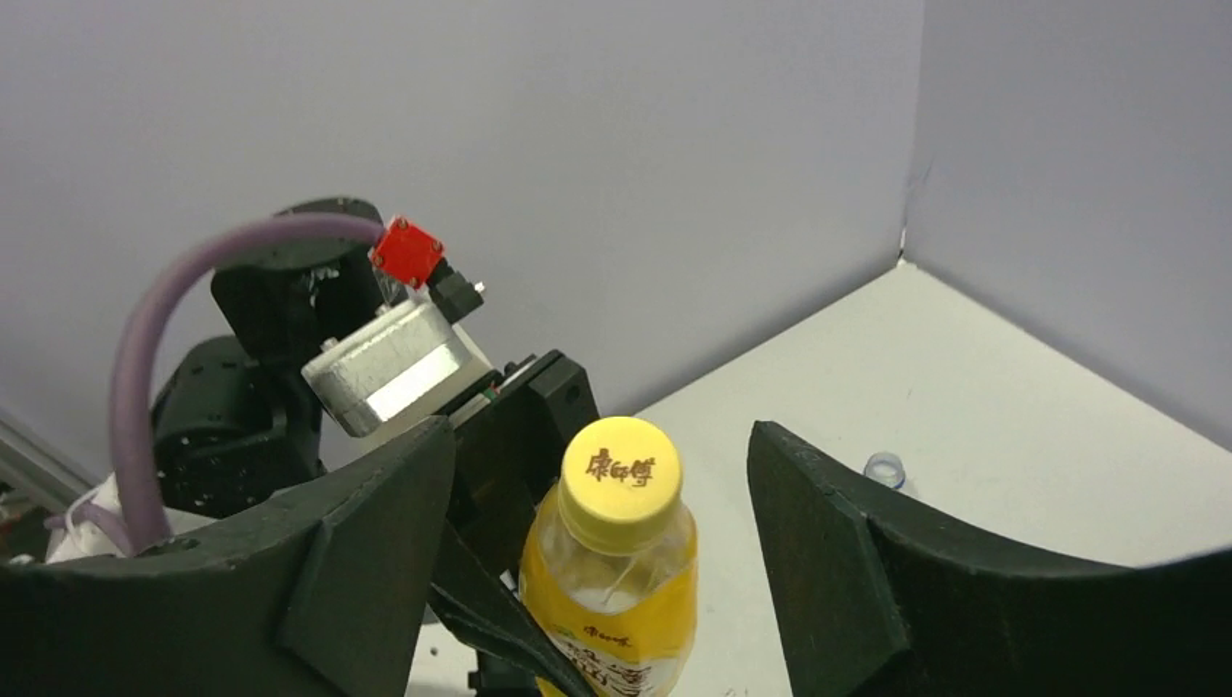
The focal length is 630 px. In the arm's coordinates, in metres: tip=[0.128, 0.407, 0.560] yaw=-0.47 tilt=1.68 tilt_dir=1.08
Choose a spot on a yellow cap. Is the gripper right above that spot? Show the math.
Yellow cap: pixel (622, 472)
Where the gripper would land: (611, 461)
Gap right in the picture ≈ 0.003 m
Gap up in the picture ≈ -0.003 m
Picture right, in the arm's axes = (cos(yaw), sin(yaw)) = (cos(-0.47), sin(-0.47)) = (0.892, -0.453)
Picture up, in the arm's axes = (-sin(yaw), cos(yaw)) = (0.453, 0.892)
Move = gap right · picture right + gap up · picture up = 0.003 · (0.892, -0.453) + (-0.003) · (0.453, 0.892) = (0.001, -0.004) m
Target = tip + move = (0.128, 0.407) + (0.001, -0.004) = (0.129, 0.403) m
Length of the move = √(0.001² + (-0.004)²) = 0.004 m
Lined up (within 0.02 m)? 0.004 < 0.02, so yes
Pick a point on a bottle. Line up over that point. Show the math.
Bottle: pixel (618, 628)
Where the gripper would land: (611, 461)
Gap right in the picture ≈ -0.012 m
Gap up in the picture ≈ -0.015 m
Picture right, in the arm's axes = (cos(yaw), sin(yaw)) = (cos(-0.47), sin(-0.47)) = (0.892, -0.453)
Picture up, in the arm's axes = (-sin(yaw), cos(yaw)) = (0.453, 0.892)
Move = gap right · picture right + gap up · picture up = -0.012 · (0.892, -0.453) + (-0.015) · (0.453, 0.892) = (-0.017, -0.008) m
Target = tip + move = (0.128, 0.407) + (-0.017, -0.008) = (0.111, 0.399) m
Length of the move = √((-0.017)² + (-0.008)²) = 0.019 m
Lined up before moving (within 0.02 m)? 0.019 < 0.02, so yes
